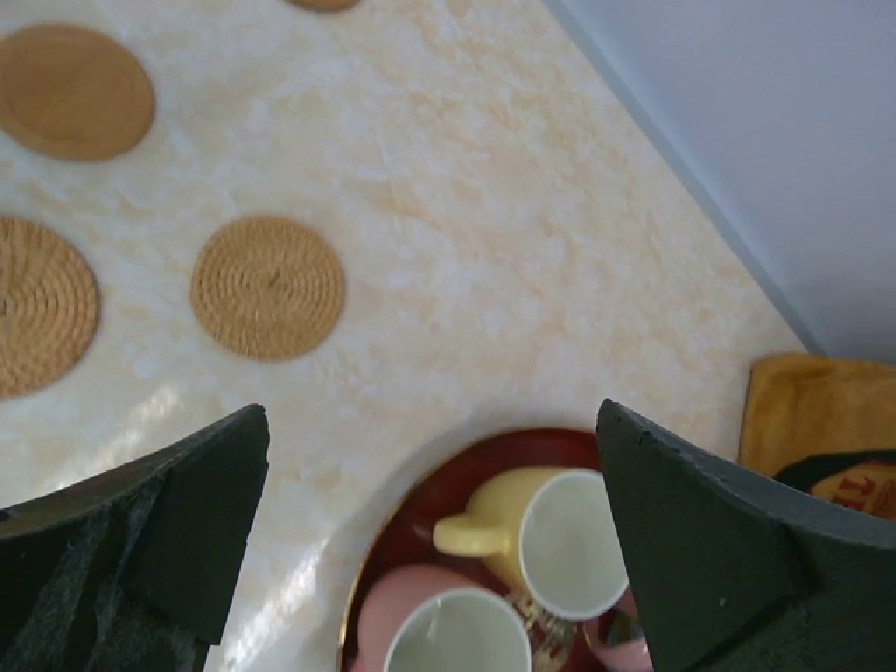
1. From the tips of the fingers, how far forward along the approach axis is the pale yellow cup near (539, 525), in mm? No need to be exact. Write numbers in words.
fifty-seven millimetres
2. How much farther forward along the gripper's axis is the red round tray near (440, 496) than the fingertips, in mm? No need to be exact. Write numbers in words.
eighty-four millimetres
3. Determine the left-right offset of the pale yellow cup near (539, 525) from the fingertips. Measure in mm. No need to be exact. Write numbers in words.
right sixty-four millimetres
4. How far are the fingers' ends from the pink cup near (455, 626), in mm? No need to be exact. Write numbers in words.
two hundred sixty millimetres
